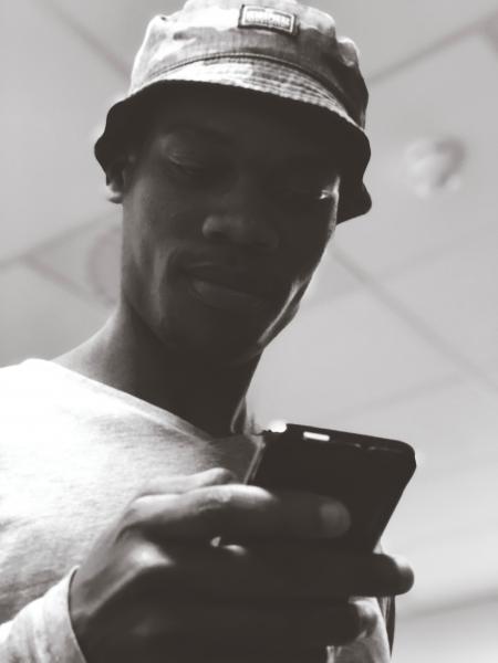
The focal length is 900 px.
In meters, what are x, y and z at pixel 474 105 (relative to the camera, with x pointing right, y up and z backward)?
(0.49, 0.49, -1.97)

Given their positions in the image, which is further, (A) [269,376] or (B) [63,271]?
(A) [269,376]

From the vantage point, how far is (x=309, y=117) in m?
0.65

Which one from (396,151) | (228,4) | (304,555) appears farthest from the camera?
(396,151)

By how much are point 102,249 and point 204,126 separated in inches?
72.0

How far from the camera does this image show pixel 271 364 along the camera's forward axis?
300cm

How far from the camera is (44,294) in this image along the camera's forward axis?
2697 mm

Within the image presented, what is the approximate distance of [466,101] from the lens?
1956 mm

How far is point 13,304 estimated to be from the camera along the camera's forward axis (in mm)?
2754

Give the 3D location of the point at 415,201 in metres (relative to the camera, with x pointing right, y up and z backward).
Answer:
(0.41, 0.32, -2.24)

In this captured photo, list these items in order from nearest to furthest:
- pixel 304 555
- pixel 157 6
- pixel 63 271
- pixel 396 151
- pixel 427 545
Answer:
pixel 304 555 → pixel 157 6 → pixel 396 151 → pixel 63 271 → pixel 427 545

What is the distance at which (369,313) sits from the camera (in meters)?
2.73

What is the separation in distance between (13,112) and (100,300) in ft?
2.78

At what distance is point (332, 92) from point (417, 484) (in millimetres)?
3673

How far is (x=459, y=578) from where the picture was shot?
5.54 m

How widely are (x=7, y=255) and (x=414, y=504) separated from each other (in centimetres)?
263

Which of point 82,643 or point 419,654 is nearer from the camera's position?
point 82,643

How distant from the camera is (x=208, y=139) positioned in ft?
2.06

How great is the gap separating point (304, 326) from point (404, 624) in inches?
155

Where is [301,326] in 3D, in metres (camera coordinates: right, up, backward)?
(0.16, 0.02, -2.81)

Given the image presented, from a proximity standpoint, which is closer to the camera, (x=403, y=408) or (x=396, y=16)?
(x=396, y=16)

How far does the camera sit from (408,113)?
1995 mm

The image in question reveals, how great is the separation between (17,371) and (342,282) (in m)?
1.96
